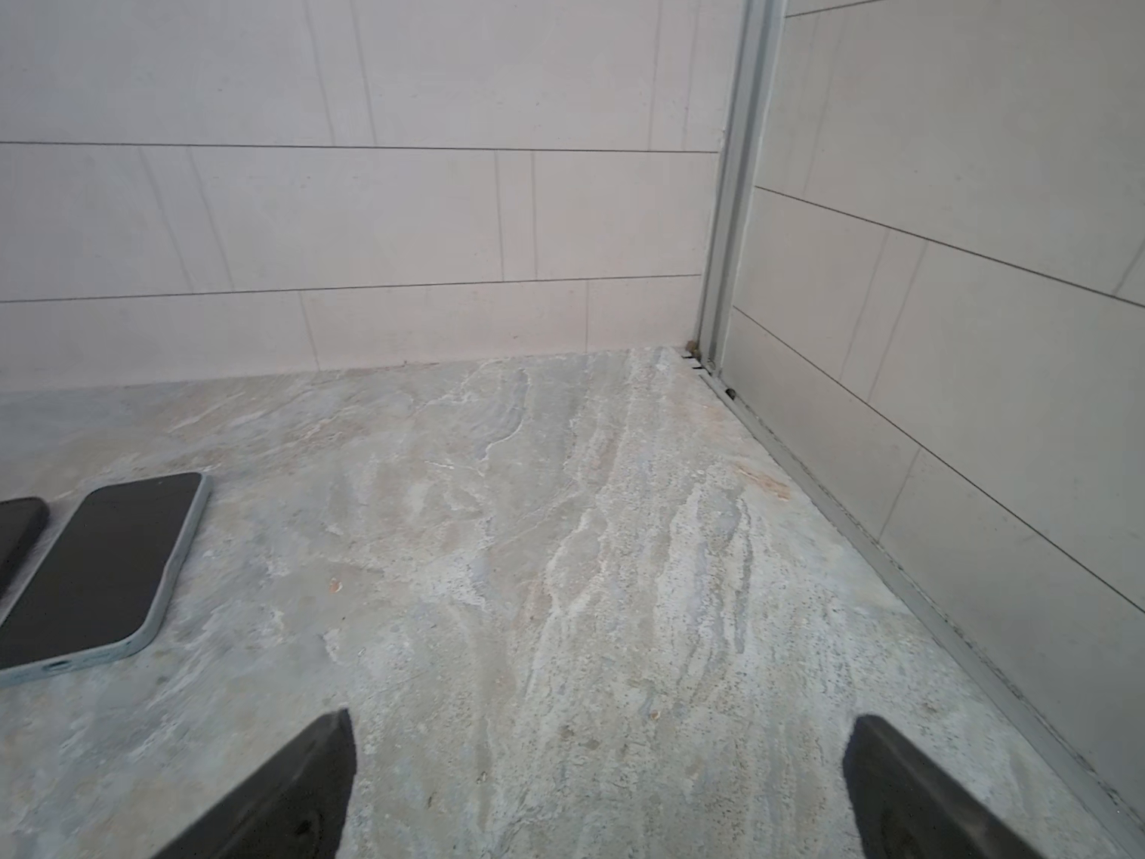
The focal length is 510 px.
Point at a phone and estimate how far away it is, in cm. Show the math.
Location: (88, 611)
Edges: (48, 674), (179, 474)
Size in pixels = sqrt((179 - 48)**2 + (674 - 474)**2) = 239 px
Physical size ~ 14.5 cm
Depth = focal length * physical size / size in pixels = 510 * 14.5 / 239 = 30.9 cm
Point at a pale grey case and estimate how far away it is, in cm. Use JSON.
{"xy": [98, 655], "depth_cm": 26.3}
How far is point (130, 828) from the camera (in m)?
0.208
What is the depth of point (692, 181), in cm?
56.3
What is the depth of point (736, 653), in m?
0.283
